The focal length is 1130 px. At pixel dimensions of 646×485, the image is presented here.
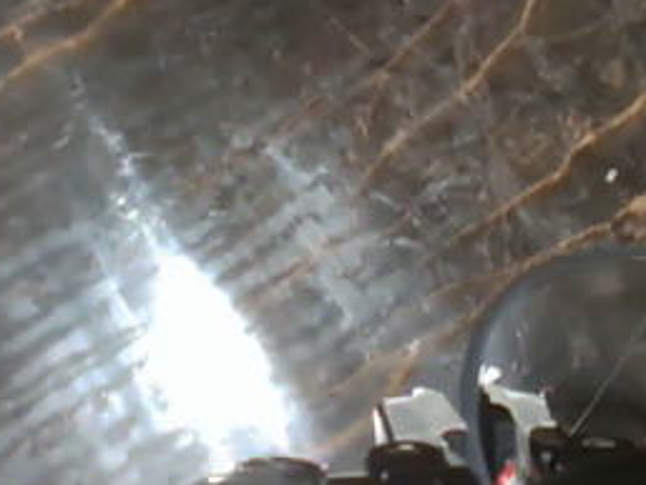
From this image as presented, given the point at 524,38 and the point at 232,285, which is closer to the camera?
the point at 232,285

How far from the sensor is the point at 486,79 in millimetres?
355

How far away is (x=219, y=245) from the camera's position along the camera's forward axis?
0.339m

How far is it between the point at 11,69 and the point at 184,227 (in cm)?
7.5

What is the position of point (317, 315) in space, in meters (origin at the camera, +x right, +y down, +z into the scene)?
(-0.002, 0.021, 0.336)

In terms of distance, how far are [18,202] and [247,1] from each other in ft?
0.314

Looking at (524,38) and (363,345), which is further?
(524,38)

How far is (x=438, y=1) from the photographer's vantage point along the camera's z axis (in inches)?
14.19

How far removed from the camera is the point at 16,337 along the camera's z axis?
1.082 ft

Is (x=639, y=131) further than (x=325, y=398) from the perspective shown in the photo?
Yes

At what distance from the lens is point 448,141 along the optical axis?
350mm

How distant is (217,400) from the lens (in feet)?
1.078

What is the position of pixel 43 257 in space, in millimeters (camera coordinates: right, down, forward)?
(-83, 5, 336)

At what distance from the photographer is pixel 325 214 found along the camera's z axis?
0.343 meters

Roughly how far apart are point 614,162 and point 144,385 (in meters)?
0.156

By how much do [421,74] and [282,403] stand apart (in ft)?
0.362

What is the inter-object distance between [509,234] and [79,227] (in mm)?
129

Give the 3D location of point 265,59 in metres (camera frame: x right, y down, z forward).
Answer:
(-0.018, -0.058, 0.354)

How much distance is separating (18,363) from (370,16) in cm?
15.2

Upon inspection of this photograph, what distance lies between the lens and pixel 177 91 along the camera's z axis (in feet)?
1.148

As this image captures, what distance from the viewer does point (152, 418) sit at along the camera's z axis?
0.326m
